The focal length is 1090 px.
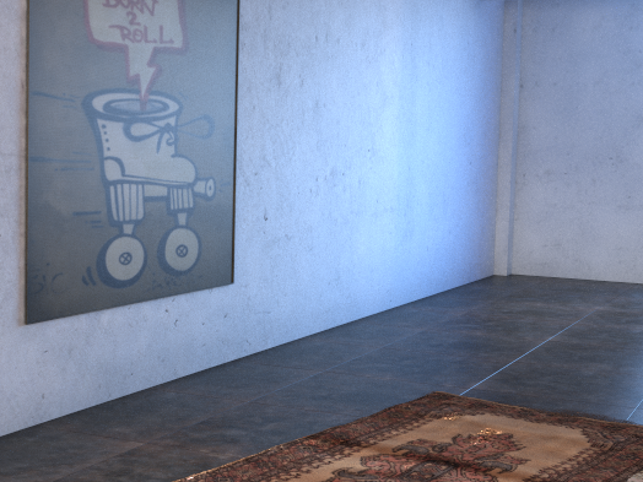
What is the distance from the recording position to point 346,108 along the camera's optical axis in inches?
383

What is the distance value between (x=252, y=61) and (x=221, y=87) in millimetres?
513

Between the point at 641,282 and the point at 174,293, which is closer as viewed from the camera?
the point at 174,293

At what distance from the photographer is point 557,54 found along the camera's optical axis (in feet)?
46.3

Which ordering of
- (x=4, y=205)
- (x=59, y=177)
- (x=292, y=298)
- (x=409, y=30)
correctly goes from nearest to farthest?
(x=4, y=205) → (x=59, y=177) → (x=292, y=298) → (x=409, y=30)

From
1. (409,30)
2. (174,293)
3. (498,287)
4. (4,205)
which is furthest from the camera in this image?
(498,287)

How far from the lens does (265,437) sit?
5.97 meters

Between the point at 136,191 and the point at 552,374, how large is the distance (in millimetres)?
3281

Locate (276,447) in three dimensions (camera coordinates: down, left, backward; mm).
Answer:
(1070, 230, -5657)

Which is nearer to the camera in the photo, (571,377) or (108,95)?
(108,95)

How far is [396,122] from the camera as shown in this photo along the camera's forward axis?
35.7 ft

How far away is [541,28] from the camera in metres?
14.2

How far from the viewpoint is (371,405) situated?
267 inches

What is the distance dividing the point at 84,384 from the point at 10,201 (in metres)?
1.28

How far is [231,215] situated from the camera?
313 inches

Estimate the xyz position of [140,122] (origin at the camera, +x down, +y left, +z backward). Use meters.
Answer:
(-0.75, 1.13, -6.84)

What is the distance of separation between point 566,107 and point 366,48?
16.1 ft

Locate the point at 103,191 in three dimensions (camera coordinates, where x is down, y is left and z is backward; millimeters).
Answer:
(-294, 1302, -6545)

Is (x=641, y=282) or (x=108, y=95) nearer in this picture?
(x=108, y=95)

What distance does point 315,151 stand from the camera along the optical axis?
9.21 m

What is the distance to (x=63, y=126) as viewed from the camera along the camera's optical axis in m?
6.17

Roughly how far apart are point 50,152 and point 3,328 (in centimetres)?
100

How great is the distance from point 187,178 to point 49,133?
145 cm
